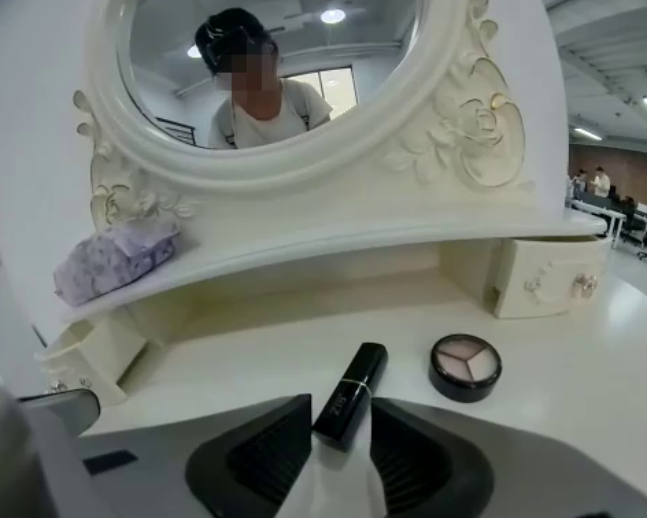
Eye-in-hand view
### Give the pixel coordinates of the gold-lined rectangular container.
Gold-lined rectangular container not found

### Does the round eyeshadow compact sit beyond the 6.7 cm mark from the camera? Return a boolean.
True

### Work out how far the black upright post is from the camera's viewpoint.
Not in this picture

